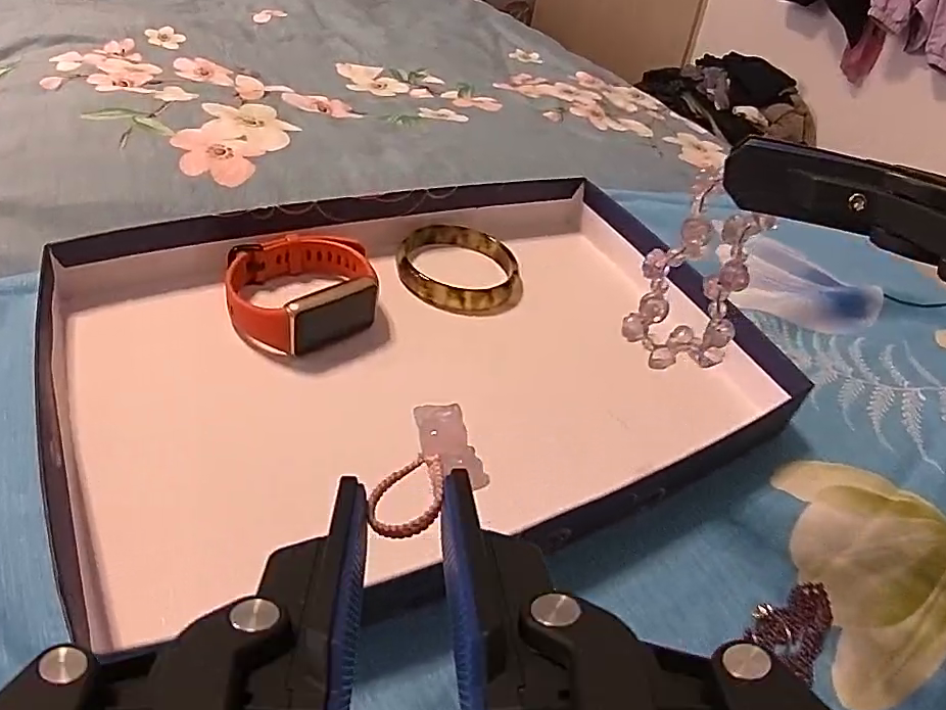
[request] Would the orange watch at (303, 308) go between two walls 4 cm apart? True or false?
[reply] False.
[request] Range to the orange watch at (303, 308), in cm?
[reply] 24.0 cm.
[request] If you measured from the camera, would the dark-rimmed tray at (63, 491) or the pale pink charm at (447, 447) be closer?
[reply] The pale pink charm.
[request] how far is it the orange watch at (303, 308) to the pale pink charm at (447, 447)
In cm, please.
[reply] 11.8 cm.
